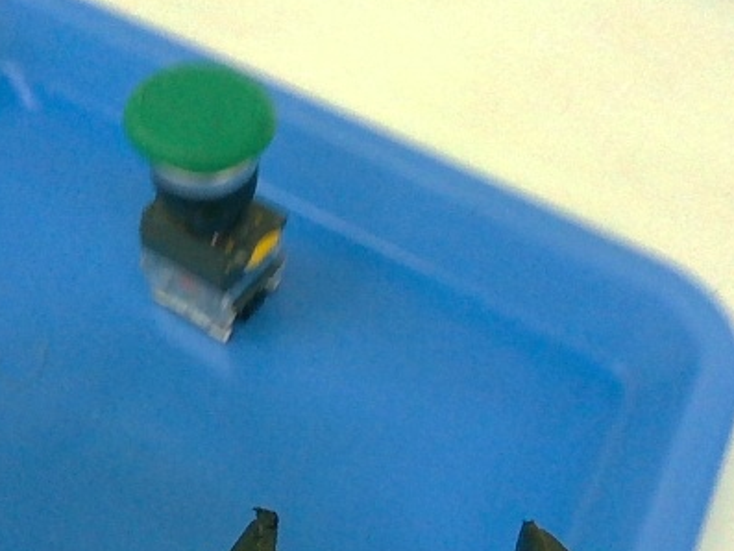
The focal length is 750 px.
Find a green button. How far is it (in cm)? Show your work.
Location: (198, 115)
Opposite edges: (124, 118), (274, 118)
Size in pixels = 274 - 124 = 150 px
Physical size ≈ 3.7 cm
Distance from the camera = focal length × physical size / size in pixels = 750 × 3.7 / 150 = 18.5 cm
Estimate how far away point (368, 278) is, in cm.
25.7
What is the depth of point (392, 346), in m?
0.243
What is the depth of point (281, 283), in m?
0.252
